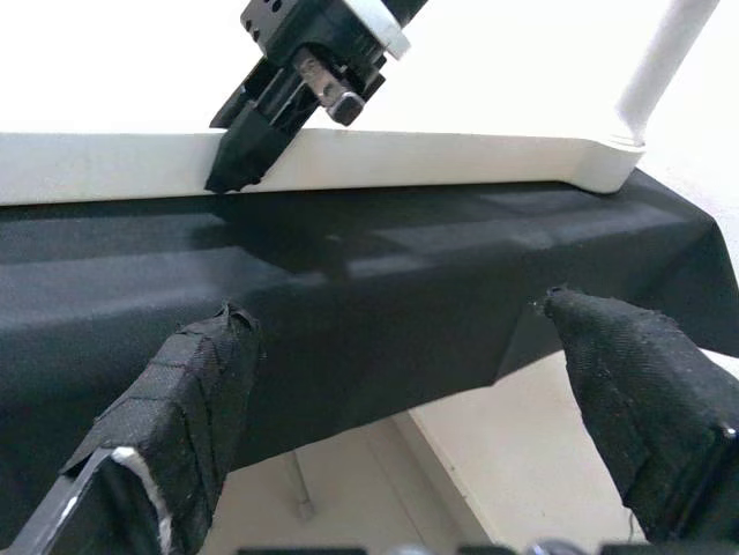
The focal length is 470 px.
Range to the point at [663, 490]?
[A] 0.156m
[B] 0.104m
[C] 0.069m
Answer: [C]
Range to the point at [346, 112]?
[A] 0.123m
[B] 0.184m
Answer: [B]
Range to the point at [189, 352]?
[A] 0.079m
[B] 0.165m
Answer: [A]
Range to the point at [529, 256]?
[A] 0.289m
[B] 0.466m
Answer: [A]
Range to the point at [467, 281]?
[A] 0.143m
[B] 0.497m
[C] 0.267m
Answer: [C]
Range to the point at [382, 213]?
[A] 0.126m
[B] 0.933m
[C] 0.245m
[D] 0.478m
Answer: [C]
